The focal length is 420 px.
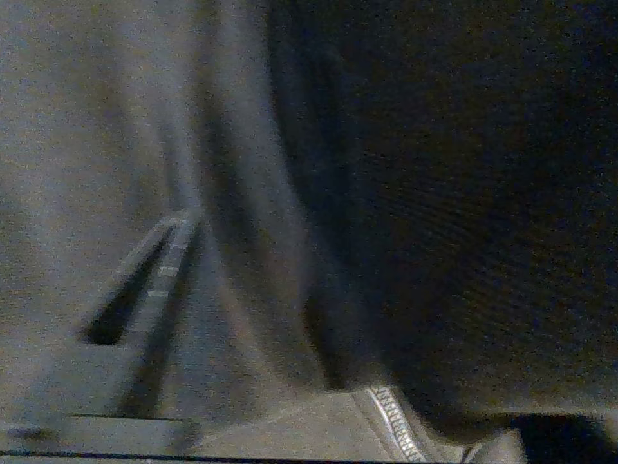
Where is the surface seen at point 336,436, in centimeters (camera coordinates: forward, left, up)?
(18.4, -1.2, -9.1)

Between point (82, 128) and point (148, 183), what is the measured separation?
0.031m

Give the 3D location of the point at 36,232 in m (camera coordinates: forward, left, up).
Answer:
(0.144, 0.096, 0.000)

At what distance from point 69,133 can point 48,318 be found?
6.9 cm

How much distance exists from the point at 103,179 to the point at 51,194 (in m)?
0.019

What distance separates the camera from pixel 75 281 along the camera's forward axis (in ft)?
0.486

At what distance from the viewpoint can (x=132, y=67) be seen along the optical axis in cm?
17.2

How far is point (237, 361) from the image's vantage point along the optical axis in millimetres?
171

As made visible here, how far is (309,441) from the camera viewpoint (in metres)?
0.175

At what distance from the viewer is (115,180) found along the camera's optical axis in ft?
0.533

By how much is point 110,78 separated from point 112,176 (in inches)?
1.58

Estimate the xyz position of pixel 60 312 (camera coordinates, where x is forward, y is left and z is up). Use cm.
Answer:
(14.3, 8.7, -2.8)

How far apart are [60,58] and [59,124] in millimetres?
26

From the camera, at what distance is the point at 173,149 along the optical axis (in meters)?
0.174

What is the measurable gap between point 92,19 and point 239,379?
0.517 feet

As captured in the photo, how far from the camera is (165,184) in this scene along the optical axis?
17.2 cm

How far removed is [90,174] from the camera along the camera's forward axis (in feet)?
0.517

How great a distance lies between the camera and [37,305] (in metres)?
0.140
